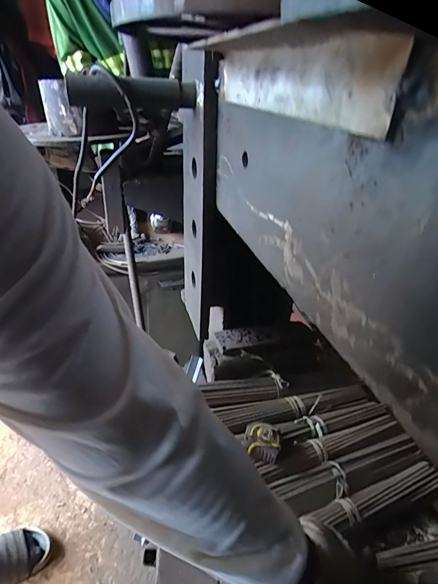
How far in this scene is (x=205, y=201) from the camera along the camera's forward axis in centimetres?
48.2

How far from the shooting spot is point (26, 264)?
163mm

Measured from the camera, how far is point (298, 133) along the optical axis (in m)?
0.253

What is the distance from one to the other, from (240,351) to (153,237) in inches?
22.08

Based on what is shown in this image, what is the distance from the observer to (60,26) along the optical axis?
1.016 metres

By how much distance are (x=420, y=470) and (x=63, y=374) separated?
0.601 meters

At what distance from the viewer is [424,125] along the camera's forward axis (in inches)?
6.04

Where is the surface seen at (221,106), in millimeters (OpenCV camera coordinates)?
(3, -214, 404)

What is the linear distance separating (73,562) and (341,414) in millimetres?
675

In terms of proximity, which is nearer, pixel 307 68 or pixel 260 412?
pixel 307 68

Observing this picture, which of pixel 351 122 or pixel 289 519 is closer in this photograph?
pixel 351 122

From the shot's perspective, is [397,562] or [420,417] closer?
[420,417]

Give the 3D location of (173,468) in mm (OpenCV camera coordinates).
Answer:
(-31, 121, 240)

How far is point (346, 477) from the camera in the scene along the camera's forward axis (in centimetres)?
53.6

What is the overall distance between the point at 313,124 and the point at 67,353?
20.6cm

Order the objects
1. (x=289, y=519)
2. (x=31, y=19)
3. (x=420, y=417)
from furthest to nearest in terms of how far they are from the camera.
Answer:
(x=31, y=19)
(x=289, y=519)
(x=420, y=417)

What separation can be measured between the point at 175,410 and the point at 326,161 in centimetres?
19.3

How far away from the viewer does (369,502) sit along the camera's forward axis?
1.671ft

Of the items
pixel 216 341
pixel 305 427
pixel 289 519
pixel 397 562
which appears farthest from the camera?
pixel 216 341

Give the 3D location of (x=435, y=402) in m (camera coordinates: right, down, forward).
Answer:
(0.105, 0.054, 0.170)

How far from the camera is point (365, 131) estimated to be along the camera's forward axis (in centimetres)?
18.3

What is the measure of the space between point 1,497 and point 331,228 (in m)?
1.069

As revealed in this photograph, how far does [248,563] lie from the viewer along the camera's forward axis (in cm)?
27.6
